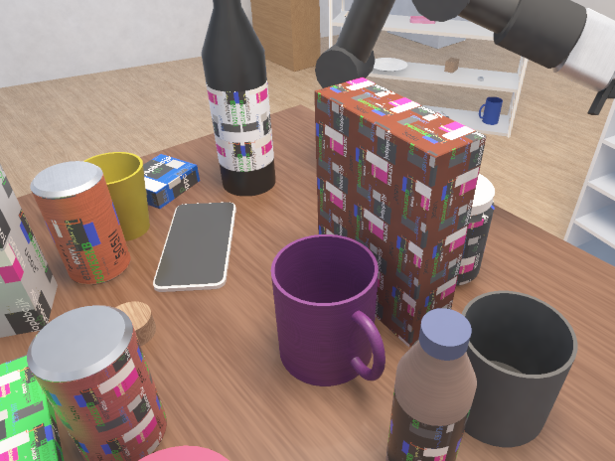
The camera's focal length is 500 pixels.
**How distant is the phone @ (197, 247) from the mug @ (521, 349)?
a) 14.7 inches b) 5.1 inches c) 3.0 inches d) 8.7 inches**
a

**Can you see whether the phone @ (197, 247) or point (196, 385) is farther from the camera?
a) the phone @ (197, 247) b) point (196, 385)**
a

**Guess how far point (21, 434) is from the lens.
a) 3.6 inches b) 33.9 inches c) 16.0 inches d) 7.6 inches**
c

